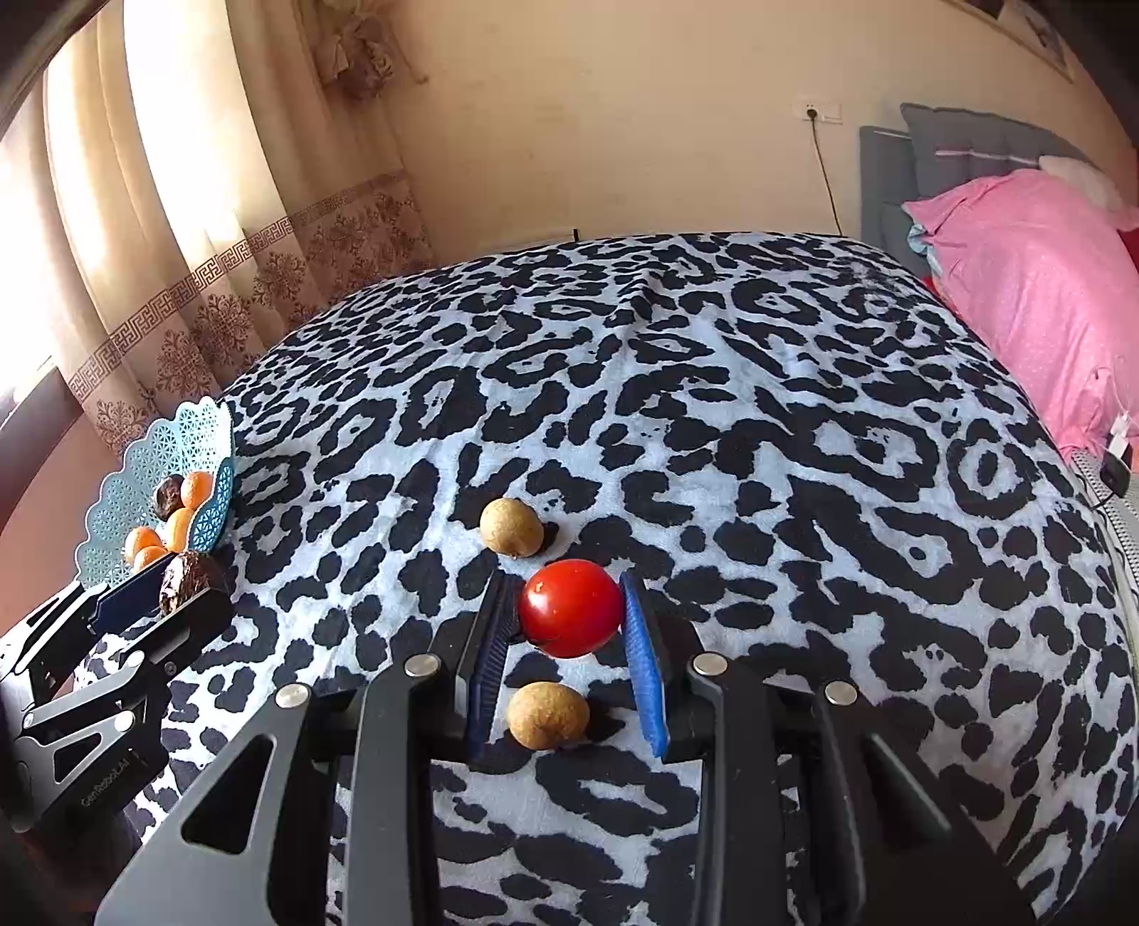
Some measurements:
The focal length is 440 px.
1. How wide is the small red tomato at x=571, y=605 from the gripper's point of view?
My estimate is 27 mm.
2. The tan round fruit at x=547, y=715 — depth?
I'd estimate 129 mm.
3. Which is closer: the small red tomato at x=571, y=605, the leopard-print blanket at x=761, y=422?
Closer: the small red tomato
